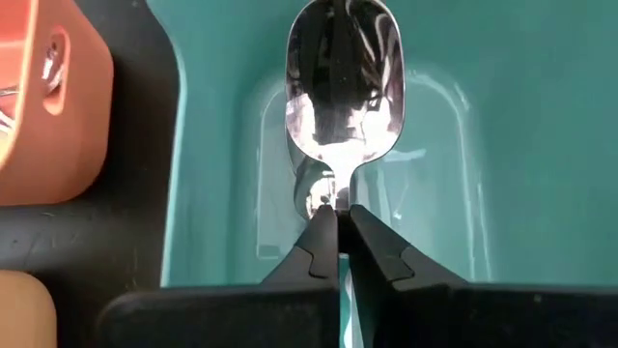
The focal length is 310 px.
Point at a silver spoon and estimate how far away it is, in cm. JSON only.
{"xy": [344, 76], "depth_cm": 9.7}
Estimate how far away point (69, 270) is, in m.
0.199
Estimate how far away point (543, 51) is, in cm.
15.1
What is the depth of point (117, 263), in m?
0.200
